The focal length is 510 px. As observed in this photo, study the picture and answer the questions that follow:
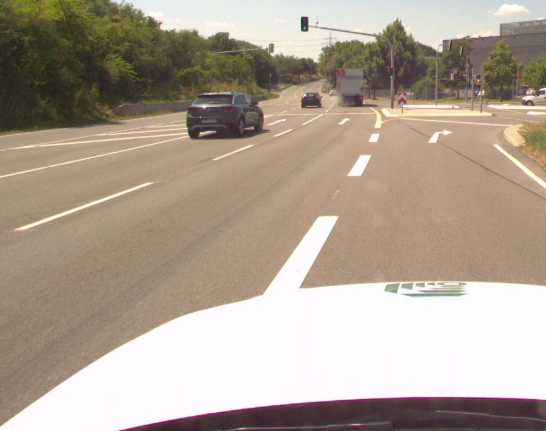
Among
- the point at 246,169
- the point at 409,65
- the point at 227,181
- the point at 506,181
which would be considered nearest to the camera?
the point at 506,181

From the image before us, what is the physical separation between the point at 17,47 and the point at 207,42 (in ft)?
89.5

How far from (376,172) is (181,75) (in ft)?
158

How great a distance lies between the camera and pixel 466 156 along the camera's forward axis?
35.4 ft

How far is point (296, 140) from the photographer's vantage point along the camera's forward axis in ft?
52.8

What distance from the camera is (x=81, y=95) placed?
113 feet

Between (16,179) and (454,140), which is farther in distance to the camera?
(454,140)

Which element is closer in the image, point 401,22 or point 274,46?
point 274,46

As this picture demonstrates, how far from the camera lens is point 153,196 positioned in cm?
848

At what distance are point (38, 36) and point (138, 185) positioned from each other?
2242cm

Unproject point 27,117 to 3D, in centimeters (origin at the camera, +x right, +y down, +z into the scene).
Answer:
(-1143, -497, 2860)

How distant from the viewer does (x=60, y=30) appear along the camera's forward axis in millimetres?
30546

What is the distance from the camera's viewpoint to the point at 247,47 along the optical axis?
57.5 m

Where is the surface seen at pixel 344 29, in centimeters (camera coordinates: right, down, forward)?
(494, -1294, 3514)

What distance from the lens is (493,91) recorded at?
66.5 metres

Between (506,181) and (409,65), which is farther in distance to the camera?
(409,65)

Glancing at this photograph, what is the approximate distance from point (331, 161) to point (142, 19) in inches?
2353

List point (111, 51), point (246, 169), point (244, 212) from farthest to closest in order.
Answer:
1. point (111, 51)
2. point (246, 169)
3. point (244, 212)

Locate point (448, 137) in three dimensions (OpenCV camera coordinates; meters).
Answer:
(5.47, -2.24, 15.24)

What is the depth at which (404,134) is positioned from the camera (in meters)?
17.0

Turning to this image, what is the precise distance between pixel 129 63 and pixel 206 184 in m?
37.7

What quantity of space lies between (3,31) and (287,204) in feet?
91.7

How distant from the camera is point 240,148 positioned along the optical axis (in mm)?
14437
